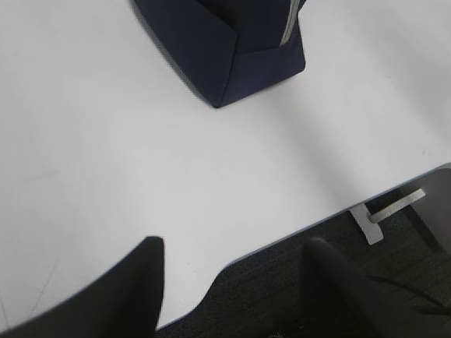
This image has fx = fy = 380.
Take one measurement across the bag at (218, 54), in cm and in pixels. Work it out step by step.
Real span ≈ 17.7 cm
Endpoints: (162, 54), (304, 54)
Apparent span = 304 − 162 = 142 px
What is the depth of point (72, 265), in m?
0.353
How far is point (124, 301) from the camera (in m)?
0.079
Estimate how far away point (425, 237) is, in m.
1.304
